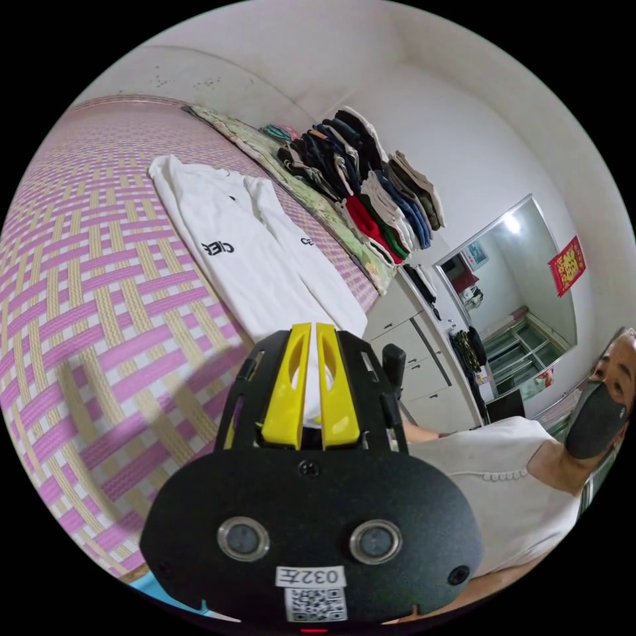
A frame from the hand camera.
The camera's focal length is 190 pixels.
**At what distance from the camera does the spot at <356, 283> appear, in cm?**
51.3 cm

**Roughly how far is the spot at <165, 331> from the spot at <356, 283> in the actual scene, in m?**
0.468 m

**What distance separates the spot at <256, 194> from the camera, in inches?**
13.8 in

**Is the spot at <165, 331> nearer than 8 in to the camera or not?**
Yes

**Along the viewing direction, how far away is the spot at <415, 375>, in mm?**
1483 mm

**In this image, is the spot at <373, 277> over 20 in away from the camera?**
Yes

